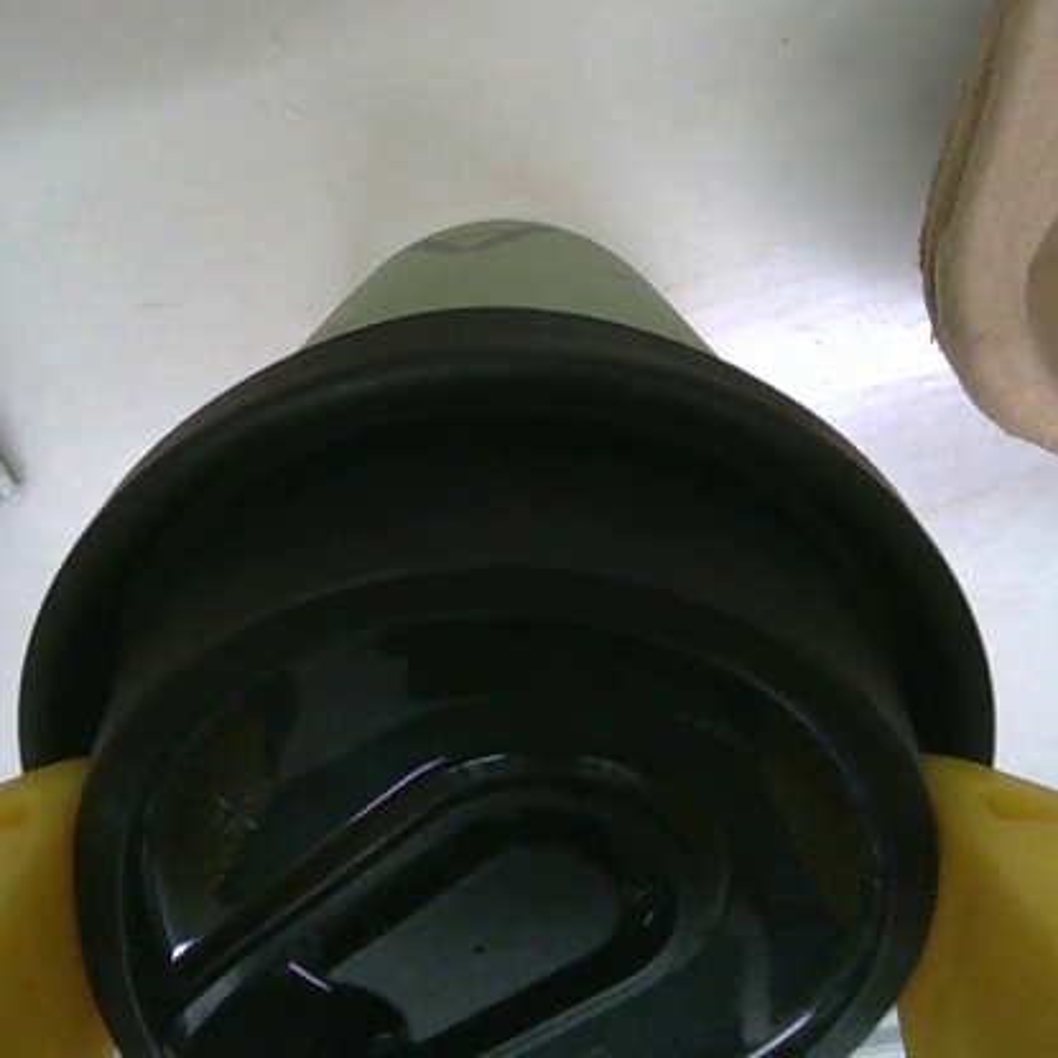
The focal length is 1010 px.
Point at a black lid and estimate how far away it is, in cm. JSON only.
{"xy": [503, 669], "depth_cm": 7.1}
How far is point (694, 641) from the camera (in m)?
0.07
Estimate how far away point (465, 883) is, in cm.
7.8
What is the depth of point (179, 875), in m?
0.08
